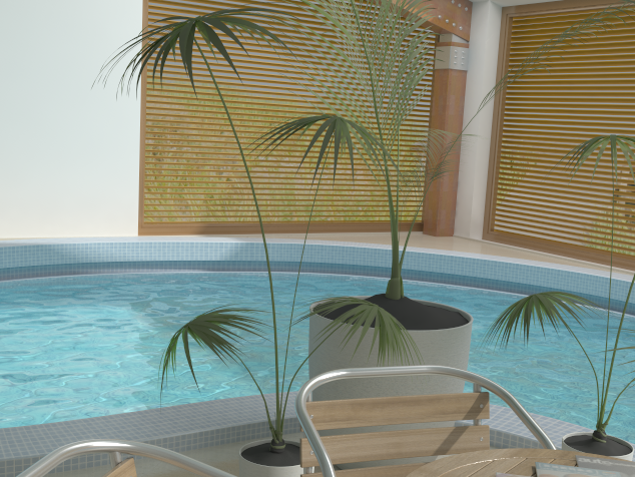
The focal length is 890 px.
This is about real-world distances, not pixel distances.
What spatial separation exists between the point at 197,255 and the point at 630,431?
553 centimetres

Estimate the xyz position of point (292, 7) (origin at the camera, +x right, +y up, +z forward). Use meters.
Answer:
(-0.30, 2.85, 11.15)

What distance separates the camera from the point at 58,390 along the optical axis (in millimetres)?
5255

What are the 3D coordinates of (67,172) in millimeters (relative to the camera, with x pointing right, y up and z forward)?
(-2633, 686, 9558)

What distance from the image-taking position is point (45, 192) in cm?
947

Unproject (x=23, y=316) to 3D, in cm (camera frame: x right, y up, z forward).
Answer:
(-232, -62, 710)

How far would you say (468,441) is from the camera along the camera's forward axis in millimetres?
2384

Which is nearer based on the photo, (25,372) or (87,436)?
(87,436)

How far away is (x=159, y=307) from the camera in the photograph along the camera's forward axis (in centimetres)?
771

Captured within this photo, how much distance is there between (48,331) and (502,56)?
717 cm

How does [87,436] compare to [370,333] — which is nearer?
[370,333]

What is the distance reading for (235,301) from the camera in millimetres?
8141

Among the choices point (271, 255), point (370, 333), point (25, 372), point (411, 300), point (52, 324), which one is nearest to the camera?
point (370, 333)

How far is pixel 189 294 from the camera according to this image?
329 inches

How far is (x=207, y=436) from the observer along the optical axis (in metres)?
3.74

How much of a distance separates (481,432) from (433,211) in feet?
31.5

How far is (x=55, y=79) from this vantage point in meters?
9.38

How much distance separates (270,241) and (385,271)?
51.7 inches

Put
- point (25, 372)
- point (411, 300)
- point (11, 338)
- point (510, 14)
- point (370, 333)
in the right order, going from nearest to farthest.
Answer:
point (370, 333) < point (411, 300) < point (25, 372) < point (11, 338) < point (510, 14)

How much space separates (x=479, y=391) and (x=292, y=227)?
8.88 meters

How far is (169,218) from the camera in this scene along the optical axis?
18.0 m

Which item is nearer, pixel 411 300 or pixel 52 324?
pixel 411 300

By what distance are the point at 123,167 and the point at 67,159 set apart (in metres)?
0.61
